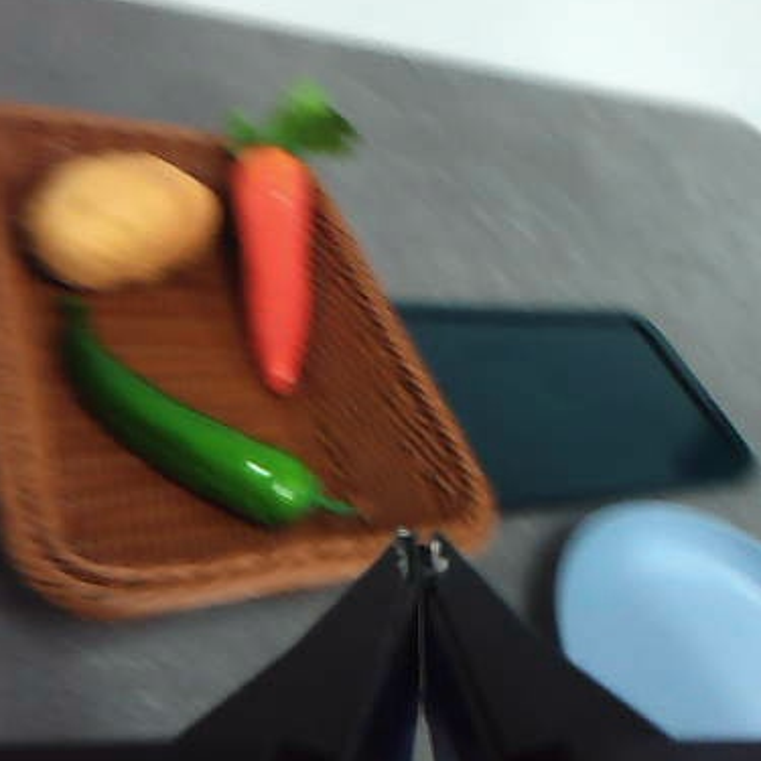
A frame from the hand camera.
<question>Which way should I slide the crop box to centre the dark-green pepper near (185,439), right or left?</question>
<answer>left</answer>
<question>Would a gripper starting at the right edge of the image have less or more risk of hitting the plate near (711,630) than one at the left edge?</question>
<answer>more</answer>
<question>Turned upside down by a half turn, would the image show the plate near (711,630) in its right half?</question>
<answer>no</answer>
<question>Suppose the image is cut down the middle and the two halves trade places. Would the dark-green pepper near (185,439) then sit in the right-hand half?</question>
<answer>yes</answer>
